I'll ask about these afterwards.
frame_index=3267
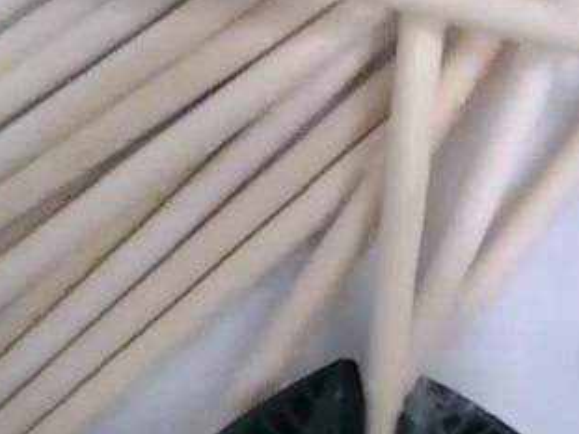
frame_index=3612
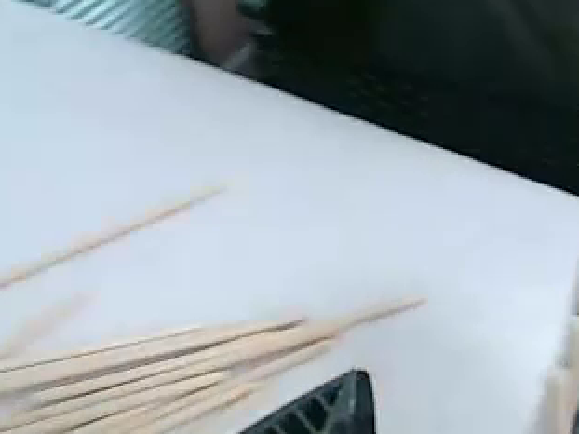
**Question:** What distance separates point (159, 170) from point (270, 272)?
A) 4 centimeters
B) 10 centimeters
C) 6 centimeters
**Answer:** B)

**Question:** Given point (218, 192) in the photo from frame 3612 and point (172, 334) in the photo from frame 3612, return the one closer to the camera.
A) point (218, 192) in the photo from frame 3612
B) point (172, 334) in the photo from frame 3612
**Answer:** B)

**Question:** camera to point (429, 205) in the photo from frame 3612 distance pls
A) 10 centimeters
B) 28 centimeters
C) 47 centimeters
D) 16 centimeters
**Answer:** C)

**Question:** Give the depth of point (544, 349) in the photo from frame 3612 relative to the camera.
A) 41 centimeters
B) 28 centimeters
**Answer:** A)

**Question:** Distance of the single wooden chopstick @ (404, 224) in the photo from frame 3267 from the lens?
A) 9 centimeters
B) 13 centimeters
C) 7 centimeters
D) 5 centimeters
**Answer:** B)

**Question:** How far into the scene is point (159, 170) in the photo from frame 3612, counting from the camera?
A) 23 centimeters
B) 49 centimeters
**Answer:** B)

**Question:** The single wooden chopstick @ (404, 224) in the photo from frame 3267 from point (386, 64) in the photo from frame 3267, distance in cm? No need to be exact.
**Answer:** 3 centimeters.

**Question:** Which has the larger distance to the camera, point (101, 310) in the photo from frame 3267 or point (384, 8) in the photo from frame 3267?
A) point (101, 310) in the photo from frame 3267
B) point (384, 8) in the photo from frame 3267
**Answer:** A)

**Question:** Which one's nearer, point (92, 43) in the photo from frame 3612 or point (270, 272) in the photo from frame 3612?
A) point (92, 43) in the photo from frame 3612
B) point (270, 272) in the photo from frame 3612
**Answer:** B)

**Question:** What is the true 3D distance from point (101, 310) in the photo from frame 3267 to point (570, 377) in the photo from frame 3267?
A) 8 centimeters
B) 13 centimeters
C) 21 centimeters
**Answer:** A)

